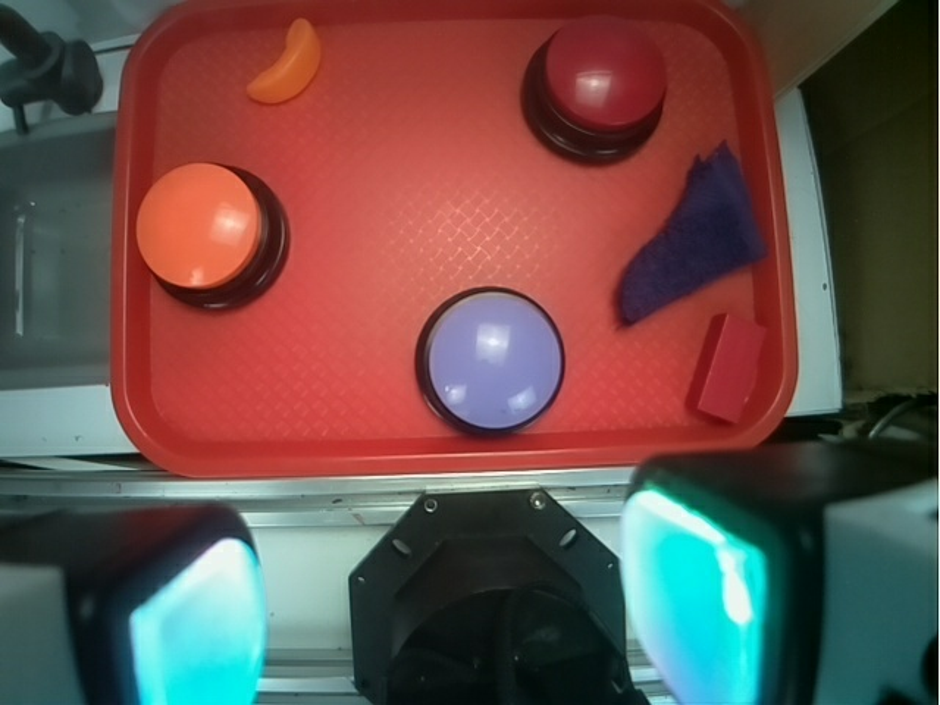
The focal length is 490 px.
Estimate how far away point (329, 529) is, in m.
0.282
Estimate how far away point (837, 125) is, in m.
0.285
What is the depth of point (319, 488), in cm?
28.2
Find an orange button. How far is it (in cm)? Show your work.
Position in the image: (200, 213)
Endpoints: (199, 163), (199, 288)
Apparent size = 288 - 163 = 125 px
Actual size: about 6.9 cm
Distance = focal length * actual size / apparent size = 490 * 6.9 / 125 = 27.0 cm
